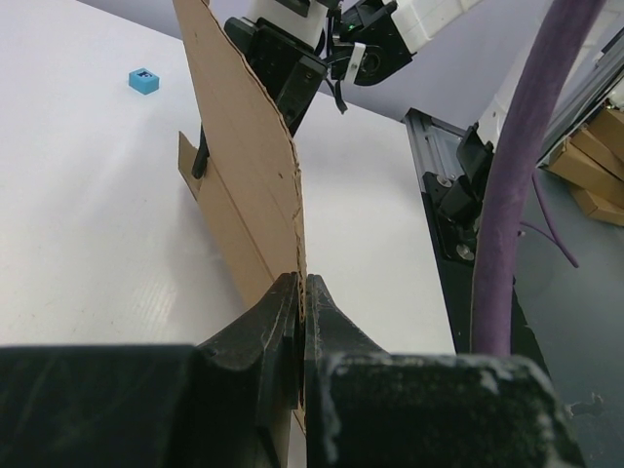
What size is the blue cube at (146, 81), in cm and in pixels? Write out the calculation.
Real size: about 4.0 cm
Opposite edges: (129, 81), (159, 81)
Apparent size = 159 - 129 = 30 px
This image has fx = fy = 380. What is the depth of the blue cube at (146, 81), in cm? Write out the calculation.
Depth = focal length * real size / apparent size = 380 * 4.0 / 30 = 50.7 cm
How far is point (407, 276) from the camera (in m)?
0.493
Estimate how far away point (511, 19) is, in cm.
65.0
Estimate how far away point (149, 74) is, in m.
0.539
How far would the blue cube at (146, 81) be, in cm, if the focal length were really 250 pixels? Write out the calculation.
Depth = focal length * real size / apparent size = 250 * 4.0 / 30 = 33.3 cm
